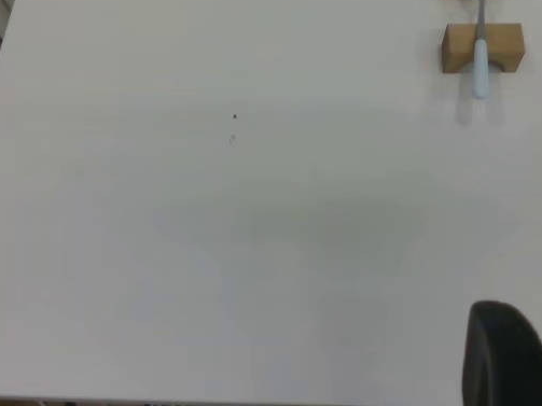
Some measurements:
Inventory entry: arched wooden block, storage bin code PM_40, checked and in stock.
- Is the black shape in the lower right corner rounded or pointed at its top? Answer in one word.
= Rounded
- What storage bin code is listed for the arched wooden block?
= The storage bin code listed is PM_40.
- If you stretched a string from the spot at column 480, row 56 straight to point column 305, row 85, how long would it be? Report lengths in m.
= 0.143
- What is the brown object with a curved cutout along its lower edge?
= An arched wooden block
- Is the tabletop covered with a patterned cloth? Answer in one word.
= No
